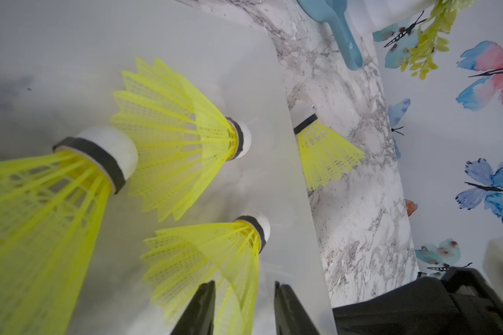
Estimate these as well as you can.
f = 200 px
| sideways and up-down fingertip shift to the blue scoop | 10.4 centimetres right, 15.4 centimetres up |
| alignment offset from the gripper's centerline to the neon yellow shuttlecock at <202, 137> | 2.0 centimetres left, 6.1 centimetres up |
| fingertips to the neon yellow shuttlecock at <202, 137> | 7.1 centimetres |
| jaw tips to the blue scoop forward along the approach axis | 25.7 centimetres |
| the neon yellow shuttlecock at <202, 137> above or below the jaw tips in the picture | above |
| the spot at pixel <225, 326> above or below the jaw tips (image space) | below |
